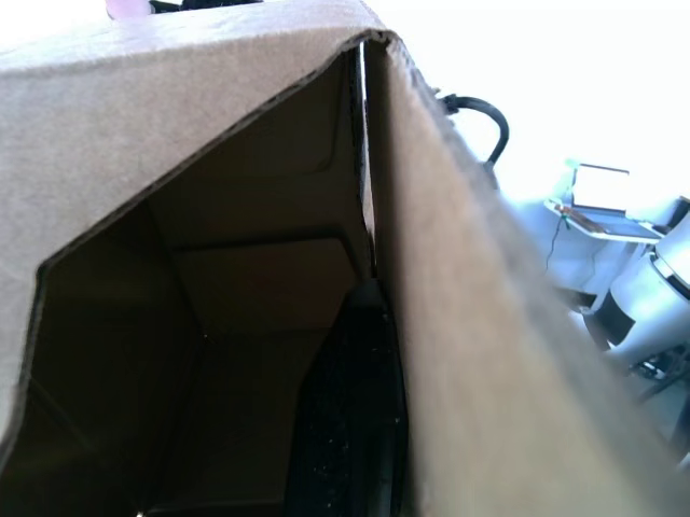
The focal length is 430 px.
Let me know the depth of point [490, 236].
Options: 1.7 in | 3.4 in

1.7 in

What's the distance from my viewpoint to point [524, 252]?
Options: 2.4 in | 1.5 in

1.5 in

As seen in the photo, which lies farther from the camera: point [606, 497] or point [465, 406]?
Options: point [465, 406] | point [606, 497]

point [465, 406]

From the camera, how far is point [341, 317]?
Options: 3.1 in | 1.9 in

3.1 in

